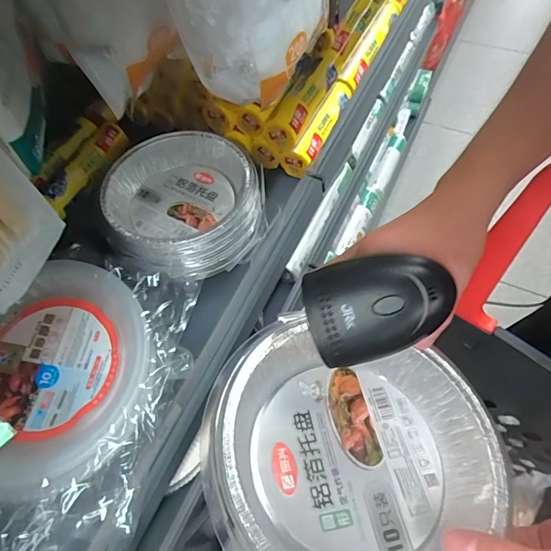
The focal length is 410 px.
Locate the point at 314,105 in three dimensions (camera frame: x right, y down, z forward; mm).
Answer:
(55, -237, 576)

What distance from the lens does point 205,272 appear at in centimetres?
48.1

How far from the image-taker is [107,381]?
42.2 centimetres

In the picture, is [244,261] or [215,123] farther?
[215,123]

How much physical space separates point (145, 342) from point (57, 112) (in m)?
0.403

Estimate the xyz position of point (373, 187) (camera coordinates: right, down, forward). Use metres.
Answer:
(0.271, -0.243, 1.147)

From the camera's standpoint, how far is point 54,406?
41.6cm

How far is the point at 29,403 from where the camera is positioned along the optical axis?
1.370 feet

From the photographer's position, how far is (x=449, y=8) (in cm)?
127.9

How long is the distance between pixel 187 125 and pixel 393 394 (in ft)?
1.725

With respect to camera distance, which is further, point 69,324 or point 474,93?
point 474,93

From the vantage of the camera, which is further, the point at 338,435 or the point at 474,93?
the point at 474,93

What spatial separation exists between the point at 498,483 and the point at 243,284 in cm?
32.5

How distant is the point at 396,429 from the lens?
0.992 ft

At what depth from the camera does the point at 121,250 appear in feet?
1.529

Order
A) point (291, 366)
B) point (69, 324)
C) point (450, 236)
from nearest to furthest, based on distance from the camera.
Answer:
point (450, 236) < point (291, 366) < point (69, 324)

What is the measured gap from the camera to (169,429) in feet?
1.396

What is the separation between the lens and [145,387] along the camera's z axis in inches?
15.80

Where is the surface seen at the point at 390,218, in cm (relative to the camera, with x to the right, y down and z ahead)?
(38.3, -19.0, 137.6)

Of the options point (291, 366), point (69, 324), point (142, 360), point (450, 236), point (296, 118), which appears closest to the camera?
point (450, 236)

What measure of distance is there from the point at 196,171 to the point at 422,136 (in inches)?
45.91

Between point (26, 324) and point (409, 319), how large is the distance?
16.06 inches

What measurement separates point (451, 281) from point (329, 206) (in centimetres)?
58.7
